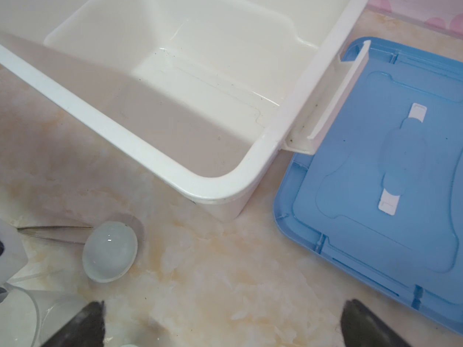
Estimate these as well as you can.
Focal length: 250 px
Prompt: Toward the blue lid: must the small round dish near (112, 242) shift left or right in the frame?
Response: right

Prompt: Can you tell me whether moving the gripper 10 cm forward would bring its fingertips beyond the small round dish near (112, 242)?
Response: no

